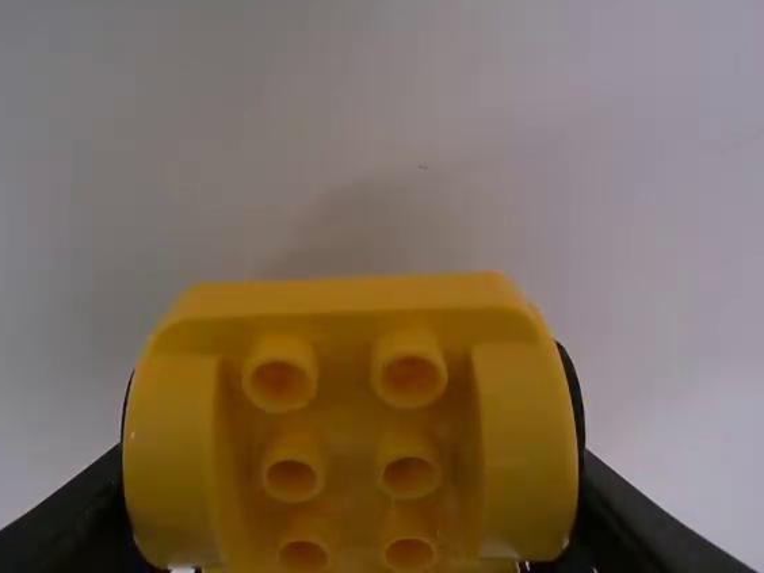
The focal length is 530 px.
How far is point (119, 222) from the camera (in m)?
0.10
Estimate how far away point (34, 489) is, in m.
0.12
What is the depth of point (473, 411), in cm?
6.3
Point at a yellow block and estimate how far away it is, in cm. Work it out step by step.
Position in the image: (344, 426)
Edges: (125, 422), (573, 422)
Apparent size = 573 - 125 = 448 px
Actual size ≈ 5.3 cm
Distance from the camera = focal length * actual size / apparent size = 530 * 5.3 / 448 = 6.3 cm
